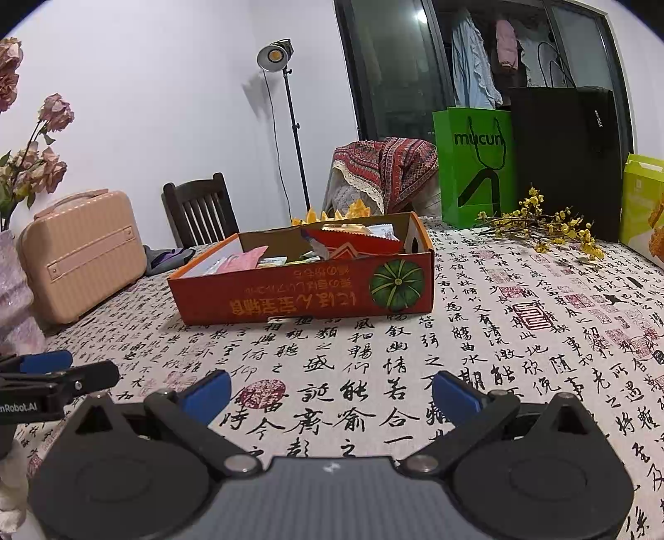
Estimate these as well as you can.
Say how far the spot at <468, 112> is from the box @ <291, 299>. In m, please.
around 0.548 m
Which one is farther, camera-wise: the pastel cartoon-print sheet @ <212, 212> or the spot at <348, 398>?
can't see any pastel cartoon-print sheet
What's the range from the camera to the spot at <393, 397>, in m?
around 0.228 m
